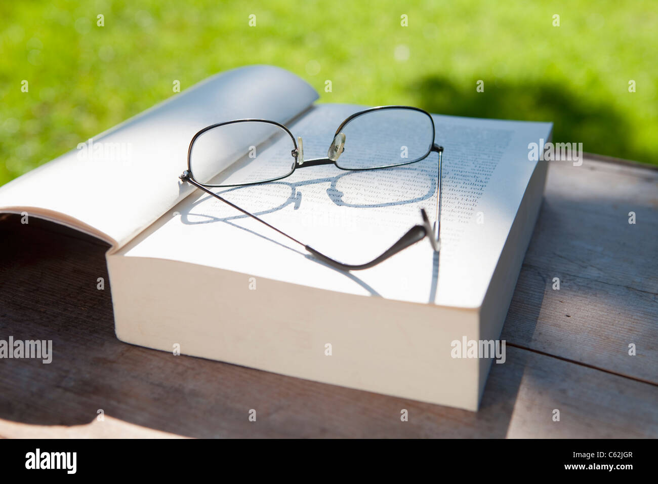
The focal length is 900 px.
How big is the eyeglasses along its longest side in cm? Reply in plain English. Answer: Roughly 14.8cm at its longest.
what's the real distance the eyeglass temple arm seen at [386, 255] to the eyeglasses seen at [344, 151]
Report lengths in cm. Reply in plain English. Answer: They're about 14.8cm apart.
